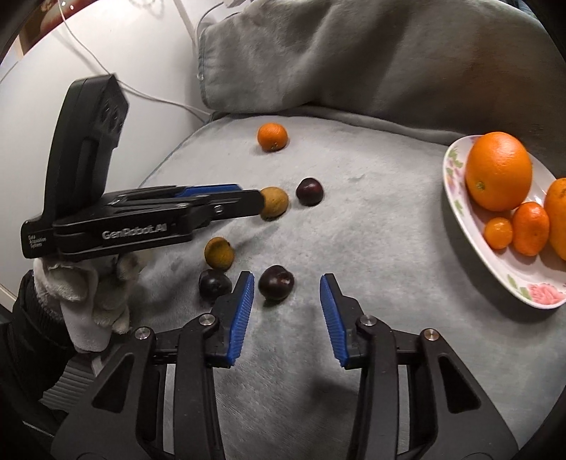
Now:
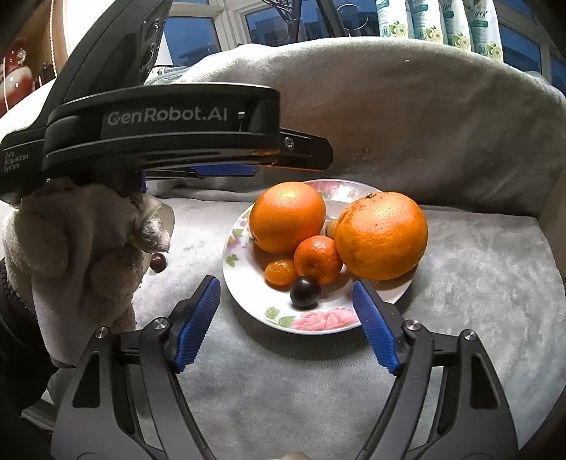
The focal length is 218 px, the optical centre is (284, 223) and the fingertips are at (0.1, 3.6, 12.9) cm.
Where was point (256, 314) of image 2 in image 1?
[504, 281]
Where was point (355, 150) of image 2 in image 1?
[532, 124]
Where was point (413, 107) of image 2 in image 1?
out of view
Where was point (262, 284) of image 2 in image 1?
[485, 244]
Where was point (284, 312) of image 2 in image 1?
[517, 281]
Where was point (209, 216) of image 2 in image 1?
[372, 143]
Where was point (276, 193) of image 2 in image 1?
[497, 141]
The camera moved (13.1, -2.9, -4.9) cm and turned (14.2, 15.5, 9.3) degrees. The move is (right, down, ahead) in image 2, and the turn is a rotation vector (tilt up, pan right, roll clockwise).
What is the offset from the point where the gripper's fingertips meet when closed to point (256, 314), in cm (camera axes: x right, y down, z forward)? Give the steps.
Same point in image 1: (504, 281)
Lens distortion: too large to triangulate
Depth by eye ≈ 14.6 cm
Right of the camera ≈ -2.0 cm
Down from the camera ≈ 6.5 cm
From the fingertips = (right, down, depth) - fingertips = (-2.0, 6.5, 14.6) - (0.1, 3.6, 12.9) = (-2.1, 2.9, 1.7) cm
Would the fingertips close on that exact spot? no
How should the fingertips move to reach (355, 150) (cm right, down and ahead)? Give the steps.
Same point in image 1: (532, 124)
Lens distortion: too large to triangulate
Depth by eye ≈ 22.7 cm
Right of the camera ≈ 8.0 cm
Down from the camera ≈ -8.2 cm
From the fingertips = (right, down, depth) - fingertips = (8.0, -8.2, 22.7) - (0.1, 3.6, 12.9) = (7.9, -11.8, 9.8) cm
Would the fingertips close on that exact spot? no
